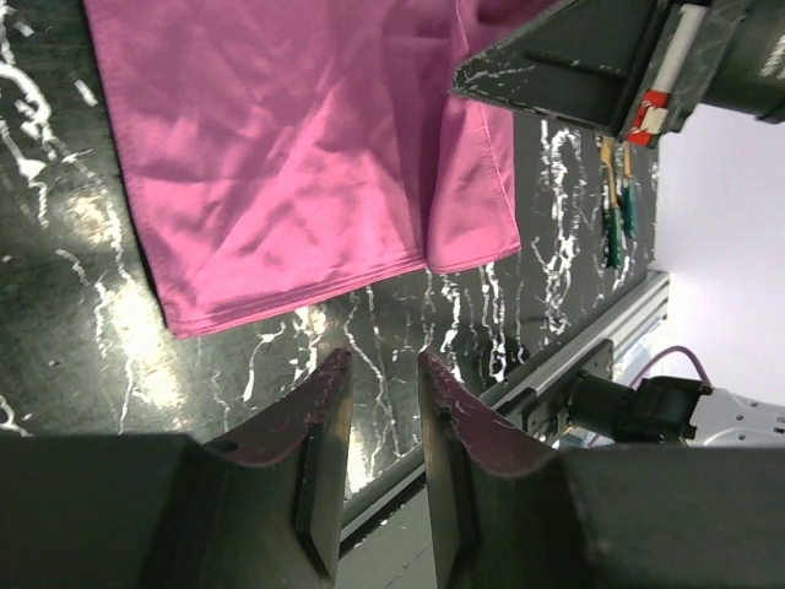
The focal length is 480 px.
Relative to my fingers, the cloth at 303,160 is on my left.
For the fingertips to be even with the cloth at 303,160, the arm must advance 6 in.
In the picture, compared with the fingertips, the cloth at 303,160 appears higher.
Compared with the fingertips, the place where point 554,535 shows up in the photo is lower.
